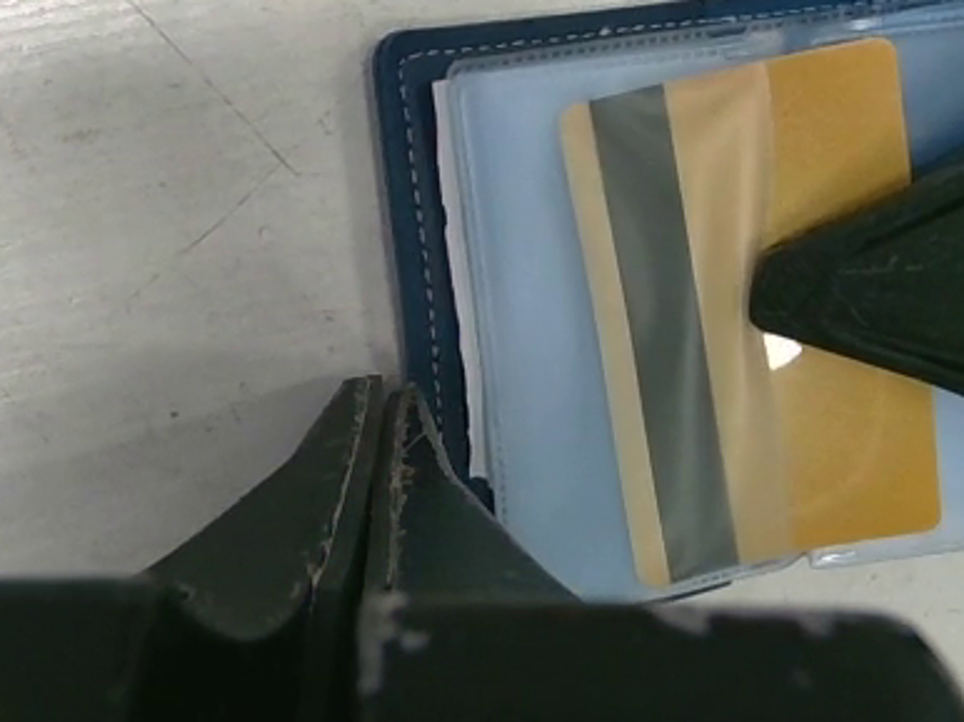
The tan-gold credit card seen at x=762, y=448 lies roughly 64 mm from the fingertips.
